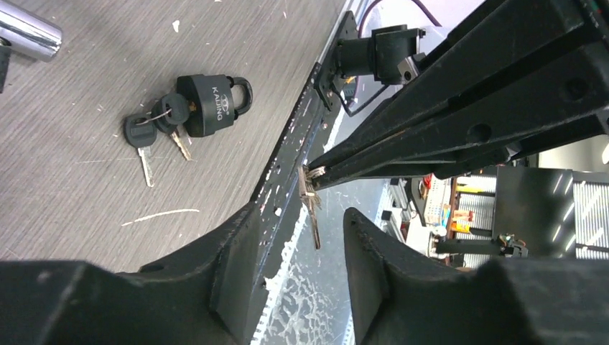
### Check: the spot at pixel (77, 182) nearer than 50 centimeters to camera? Write 1 for yes and 0 for no.
1

### Which is the closer of the two, the spot at pixel (280, 215) or the spot at pixel (34, 159)?
The spot at pixel (34, 159).

### Checking: how far is the spot at pixel (368, 190) from my camera right now?
76 centimeters.

### Tell me the distance from the camera to the spot at pixel (559, 183).
327 centimeters.

### what's the real distance the spot at pixel (368, 190) to the spot at pixel (559, 183)
359 centimeters.

### Work out how far the spot at pixel (280, 215) is from the spot at pixel (34, 159).
29 centimeters.

